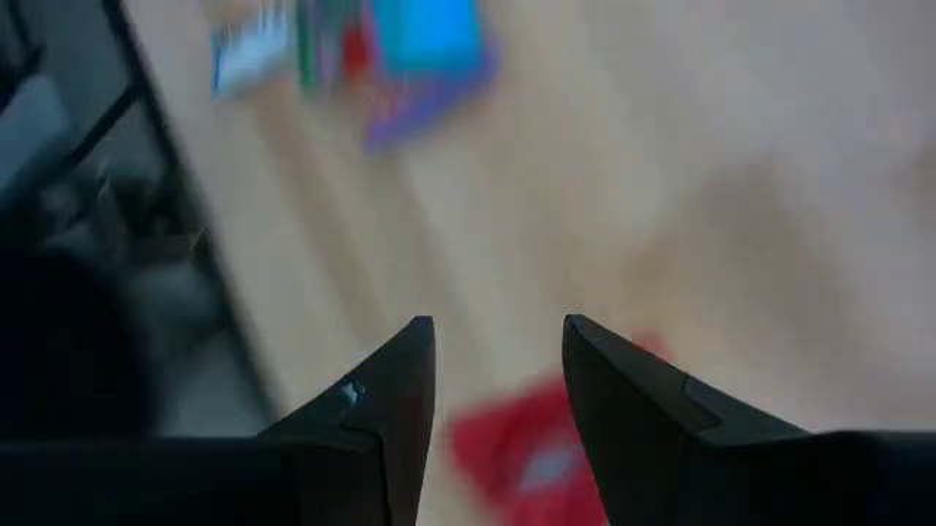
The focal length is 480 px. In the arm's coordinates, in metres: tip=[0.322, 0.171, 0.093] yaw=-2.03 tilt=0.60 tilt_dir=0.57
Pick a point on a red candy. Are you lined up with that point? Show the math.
Red candy: pixel (528, 437)
Where the gripper would land if it went straight down: (613, 294)
Error right in the image ≈ -0.032 m
Error up in the image ≈ -0.063 m
Image right, in the arm's axes = (cos(yaw), sin(yaw)) = (cos(-2.03), sin(-2.03)) = (-0.443, -0.896)
Image up, in the arm's axes = (-sin(yaw), cos(yaw)) = (0.896, -0.443)
Move = error right × image right + error up × image up = -0.032 × (-0.443, -0.896) + (-0.063) × (0.896, -0.443) = (-0.042, 0.057) m
Goal = tip + move = (0.322, 0.171) + (-0.042, 0.057) = (0.280, 0.228) m
Length of the move = √((-0.042)² + 0.057²) = 0.071 m
Lined up (within 0.02 m)? 0.071 ≥ 0.02, so no
